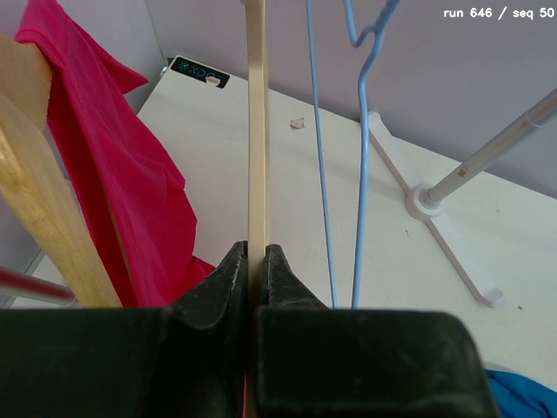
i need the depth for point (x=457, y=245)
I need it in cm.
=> Around 53.9 centimeters.
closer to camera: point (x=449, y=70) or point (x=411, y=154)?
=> Point (x=449, y=70) is nearer the lens.
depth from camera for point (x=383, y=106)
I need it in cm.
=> Estimated at 58.9 centimeters.
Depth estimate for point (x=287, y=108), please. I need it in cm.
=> I'd say 62.8 centimeters.
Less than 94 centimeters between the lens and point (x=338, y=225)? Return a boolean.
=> True
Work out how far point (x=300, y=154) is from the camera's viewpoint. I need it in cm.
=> That's 59.8 centimeters.
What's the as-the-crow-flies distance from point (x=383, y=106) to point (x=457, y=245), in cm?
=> They're about 26.1 centimeters apart.
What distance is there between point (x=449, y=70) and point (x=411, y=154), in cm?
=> 16.1 centimeters or so.
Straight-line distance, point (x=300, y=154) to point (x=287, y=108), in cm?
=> roughly 9.8 centimeters
